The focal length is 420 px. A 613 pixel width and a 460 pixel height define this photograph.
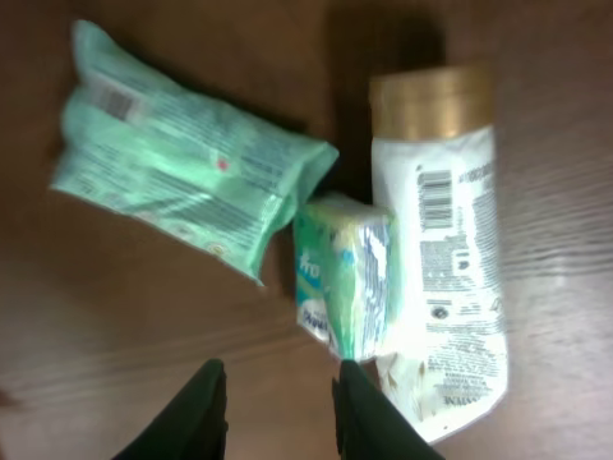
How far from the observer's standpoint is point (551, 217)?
22.1 cm

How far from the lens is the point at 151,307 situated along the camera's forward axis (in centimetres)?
25.9

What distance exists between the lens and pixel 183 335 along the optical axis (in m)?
0.265

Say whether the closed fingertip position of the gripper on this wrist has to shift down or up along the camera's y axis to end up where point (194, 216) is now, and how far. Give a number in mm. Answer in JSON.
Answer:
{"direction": "up", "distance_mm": 41}

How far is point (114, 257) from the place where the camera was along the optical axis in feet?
0.816

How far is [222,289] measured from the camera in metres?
0.251

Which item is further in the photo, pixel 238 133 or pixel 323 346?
pixel 323 346

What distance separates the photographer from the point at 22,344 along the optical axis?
279 millimetres

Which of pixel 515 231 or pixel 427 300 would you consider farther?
pixel 515 231

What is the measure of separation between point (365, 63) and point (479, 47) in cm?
5.2

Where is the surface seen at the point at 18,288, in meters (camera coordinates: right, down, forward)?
(-0.193, 0.039, 0.263)

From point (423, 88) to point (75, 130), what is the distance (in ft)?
0.518

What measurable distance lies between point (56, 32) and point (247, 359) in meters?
0.217

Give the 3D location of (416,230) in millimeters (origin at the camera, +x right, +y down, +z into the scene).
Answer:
(49, 0, 188)

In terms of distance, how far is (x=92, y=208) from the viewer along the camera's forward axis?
0.781 feet

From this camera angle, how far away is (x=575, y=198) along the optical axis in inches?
8.52

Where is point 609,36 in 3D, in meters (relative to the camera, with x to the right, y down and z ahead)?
(0.133, -0.085, 0.191)

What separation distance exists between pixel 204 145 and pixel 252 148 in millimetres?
22

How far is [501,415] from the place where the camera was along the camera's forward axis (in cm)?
26.7

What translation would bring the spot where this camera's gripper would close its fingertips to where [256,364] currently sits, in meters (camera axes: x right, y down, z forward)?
(-0.027, 0.053, 0.174)

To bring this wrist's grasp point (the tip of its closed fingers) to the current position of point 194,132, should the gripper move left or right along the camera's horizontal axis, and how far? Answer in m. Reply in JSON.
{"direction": "left", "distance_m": 0.045}

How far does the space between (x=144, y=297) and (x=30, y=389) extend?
134 mm

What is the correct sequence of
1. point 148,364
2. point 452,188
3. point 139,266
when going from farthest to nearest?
point 148,364 > point 139,266 > point 452,188

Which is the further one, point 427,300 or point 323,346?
point 323,346

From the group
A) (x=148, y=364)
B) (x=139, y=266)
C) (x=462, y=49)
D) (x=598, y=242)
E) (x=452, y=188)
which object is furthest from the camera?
(x=148, y=364)

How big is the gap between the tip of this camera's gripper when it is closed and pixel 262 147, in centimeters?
12.4
